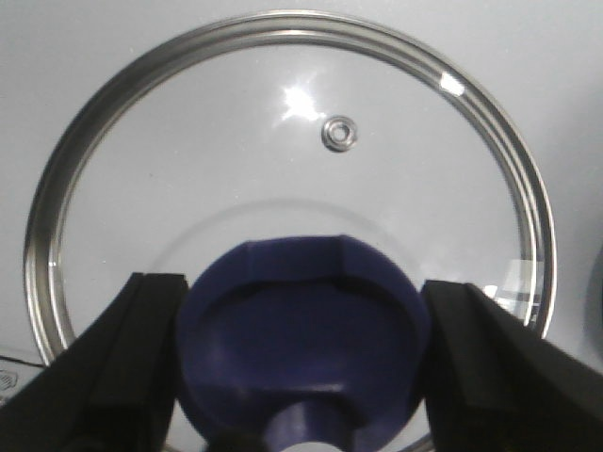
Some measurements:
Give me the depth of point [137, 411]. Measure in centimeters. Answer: approximately 7.5 centimeters
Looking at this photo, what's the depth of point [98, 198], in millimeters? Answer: approximately 253 millimeters
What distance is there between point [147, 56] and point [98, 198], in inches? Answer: approximately 4.5 inches
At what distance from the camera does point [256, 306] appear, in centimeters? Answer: approximately 9.2 centimeters
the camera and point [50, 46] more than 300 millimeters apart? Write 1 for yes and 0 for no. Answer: 0
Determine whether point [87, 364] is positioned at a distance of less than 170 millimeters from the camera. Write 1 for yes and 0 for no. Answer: 1
